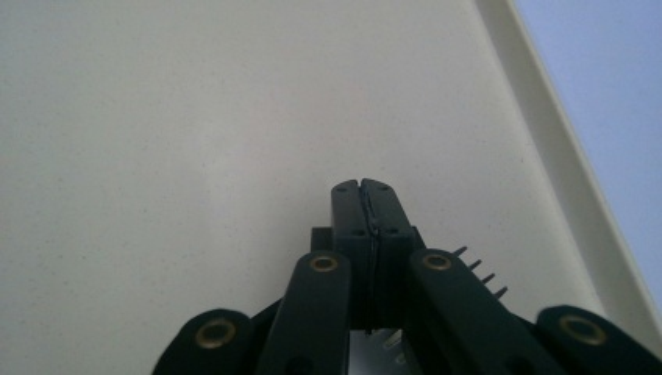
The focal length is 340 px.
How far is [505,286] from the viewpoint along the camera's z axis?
12.5 centimetres

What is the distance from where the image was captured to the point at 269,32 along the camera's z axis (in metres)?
0.150

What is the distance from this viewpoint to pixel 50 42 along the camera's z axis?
0.138 m

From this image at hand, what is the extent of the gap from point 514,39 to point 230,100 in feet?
0.409

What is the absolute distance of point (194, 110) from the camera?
5.32 inches

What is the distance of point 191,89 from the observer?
13.8 centimetres

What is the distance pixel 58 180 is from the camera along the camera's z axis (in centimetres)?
12.1

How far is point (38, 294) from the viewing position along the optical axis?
10.9 cm

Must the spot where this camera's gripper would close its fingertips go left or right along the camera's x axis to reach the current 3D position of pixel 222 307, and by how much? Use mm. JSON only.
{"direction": "left", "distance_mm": 45}

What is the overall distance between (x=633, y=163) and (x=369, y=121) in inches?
4.62

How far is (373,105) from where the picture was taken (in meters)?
0.143

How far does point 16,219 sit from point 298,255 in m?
0.098

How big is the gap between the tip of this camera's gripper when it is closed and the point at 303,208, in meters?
0.024

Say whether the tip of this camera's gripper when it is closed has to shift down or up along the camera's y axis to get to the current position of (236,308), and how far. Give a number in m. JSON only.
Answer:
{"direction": "down", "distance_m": 0.032}

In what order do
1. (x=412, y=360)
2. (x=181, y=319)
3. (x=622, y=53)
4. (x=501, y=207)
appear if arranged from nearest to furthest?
(x=412, y=360), (x=181, y=319), (x=501, y=207), (x=622, y=53)

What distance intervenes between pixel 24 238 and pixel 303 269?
0.107 meters

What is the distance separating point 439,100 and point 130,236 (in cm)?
13.3

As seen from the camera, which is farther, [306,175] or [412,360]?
[306,175]

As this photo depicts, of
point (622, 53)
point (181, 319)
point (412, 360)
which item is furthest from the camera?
point (622, 53)

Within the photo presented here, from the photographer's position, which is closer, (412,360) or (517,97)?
(412,360)

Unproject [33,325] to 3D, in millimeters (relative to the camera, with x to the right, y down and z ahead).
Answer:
(-93, 43, 106)

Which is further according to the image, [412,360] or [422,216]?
[422,216]

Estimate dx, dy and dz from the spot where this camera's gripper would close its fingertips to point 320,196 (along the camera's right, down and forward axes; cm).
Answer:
(-1.2, -0.5, 1.7)

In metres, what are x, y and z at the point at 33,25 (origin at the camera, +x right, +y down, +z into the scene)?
(-0.123, -0.068, 0.140)

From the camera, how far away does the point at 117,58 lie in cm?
13.9

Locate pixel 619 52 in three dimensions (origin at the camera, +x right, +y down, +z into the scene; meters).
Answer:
(0.143, -0.067, 0.166)

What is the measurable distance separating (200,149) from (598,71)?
0.611ft
